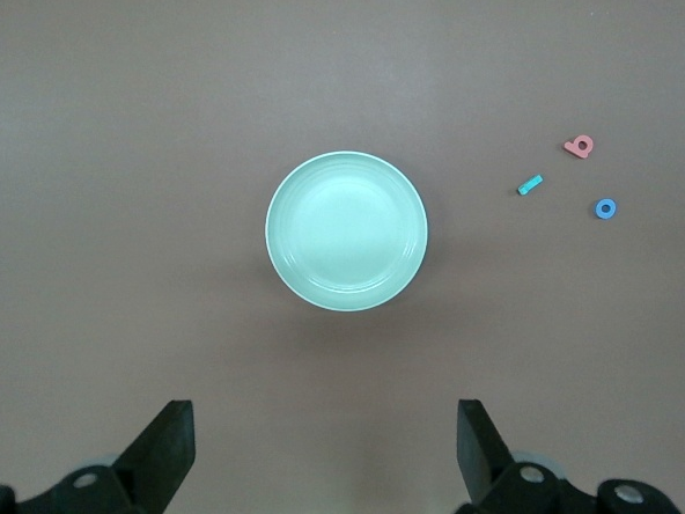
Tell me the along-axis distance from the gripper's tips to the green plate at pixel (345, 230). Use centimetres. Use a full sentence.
Measured along the approach axis, the fingertips are short of the green plate by 40.5 cm.
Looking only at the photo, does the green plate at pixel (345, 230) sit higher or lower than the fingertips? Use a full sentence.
The green plate at pixel (345, 230) is higher in the photo.
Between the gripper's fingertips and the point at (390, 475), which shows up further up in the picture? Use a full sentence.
In the picture, the gripper's fingertips appear further up.
